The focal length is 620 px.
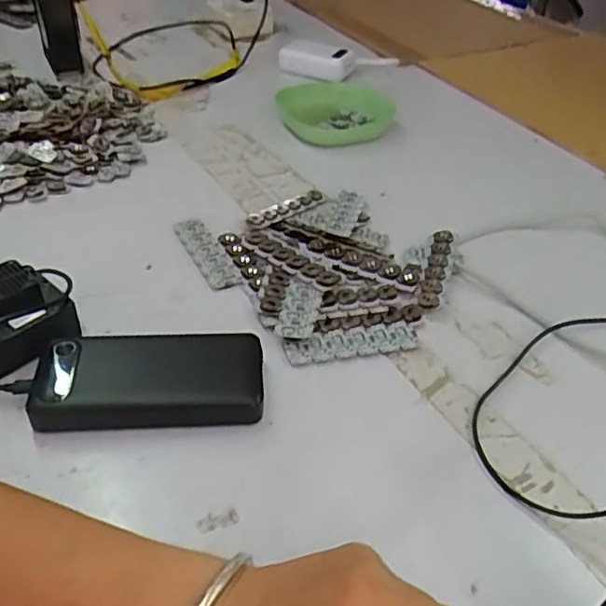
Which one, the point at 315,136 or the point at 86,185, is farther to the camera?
the point at 315,136

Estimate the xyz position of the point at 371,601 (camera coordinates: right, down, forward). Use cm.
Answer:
(2.5, 10.7, 22.1)

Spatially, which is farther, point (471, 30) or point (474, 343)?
point (471, 30)

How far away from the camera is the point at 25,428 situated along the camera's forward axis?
420mm

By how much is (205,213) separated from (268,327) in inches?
6.96

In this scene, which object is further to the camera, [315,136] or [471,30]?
[471,30]

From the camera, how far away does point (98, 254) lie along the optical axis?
573 mm

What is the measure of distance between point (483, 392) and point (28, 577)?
340 mm

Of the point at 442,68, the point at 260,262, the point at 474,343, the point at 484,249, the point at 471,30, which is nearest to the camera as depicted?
the point at 474,343

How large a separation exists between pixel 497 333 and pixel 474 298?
4.3 centimetres

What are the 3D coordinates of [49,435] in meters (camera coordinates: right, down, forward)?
(-0.170, 0.089, 0.415)

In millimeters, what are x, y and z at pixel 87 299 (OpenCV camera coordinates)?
(-184, -3, 527)

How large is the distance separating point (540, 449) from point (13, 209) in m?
0.531

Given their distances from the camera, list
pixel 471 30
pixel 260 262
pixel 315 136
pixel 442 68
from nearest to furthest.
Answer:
1. pixel 260 262
2. pixel 315 136
3. pixel 442 68
4. pixel 471 30

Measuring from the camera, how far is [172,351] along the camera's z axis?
453 mm

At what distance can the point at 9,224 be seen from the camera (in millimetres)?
606

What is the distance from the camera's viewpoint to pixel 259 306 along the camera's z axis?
52.0cm

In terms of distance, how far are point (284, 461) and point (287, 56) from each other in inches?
29.31

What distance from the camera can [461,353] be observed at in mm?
503

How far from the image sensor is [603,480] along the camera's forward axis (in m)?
0.421

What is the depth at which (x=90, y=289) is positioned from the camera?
0.535 meters

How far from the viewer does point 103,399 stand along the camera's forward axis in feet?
1.358

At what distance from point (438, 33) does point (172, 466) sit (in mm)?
1467
